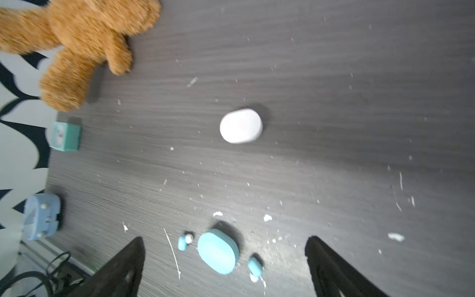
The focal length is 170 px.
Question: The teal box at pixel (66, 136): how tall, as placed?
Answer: about 3 centimeters

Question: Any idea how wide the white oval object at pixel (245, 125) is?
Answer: about 6 centimeters

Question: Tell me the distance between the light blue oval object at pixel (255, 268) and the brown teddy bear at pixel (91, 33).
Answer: about 48 centimeters

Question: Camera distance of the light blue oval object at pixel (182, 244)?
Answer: about 26 centimeters

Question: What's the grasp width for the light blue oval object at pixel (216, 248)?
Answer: about 6 centimeters

